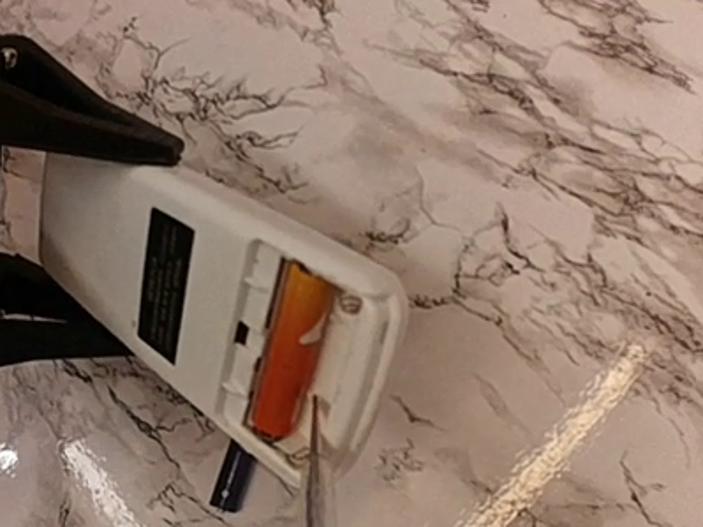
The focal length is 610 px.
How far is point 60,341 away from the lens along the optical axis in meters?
0.17

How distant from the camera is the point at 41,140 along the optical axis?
0.446 ft

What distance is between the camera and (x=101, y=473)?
21.8 centimetres

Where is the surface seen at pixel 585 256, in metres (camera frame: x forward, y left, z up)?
(0.239, -0.097, 0.003)

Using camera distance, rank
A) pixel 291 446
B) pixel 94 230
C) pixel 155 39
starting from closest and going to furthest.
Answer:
pixel 291 446, pixel 94 230, pixel 155 39

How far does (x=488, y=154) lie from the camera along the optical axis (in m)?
0.27

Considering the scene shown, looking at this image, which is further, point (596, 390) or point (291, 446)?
point (596, 390)

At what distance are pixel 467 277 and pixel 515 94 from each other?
4.15 inches

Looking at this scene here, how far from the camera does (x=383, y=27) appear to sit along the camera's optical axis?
32.2 centimetres

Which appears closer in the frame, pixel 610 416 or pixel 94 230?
pixel 94 230

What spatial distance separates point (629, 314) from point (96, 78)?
317 millimetres

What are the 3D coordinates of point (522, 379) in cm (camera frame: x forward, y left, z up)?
(21.7, -6.4, -4.2)

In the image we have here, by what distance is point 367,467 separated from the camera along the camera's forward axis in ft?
0.69

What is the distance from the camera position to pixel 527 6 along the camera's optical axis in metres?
0.32

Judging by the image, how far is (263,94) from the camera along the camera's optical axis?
0.31m

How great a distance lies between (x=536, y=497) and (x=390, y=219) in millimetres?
128

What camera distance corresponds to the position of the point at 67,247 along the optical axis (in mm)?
171

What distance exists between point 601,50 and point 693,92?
0.05 m

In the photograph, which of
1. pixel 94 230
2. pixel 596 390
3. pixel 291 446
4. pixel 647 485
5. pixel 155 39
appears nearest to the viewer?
pixel 291 446

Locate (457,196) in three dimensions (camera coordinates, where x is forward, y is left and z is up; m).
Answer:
(0.260, -0.046, 0.029)

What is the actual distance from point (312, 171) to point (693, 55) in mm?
220

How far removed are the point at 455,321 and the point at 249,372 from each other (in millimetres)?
114

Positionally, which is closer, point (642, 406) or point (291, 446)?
point (291, 446)
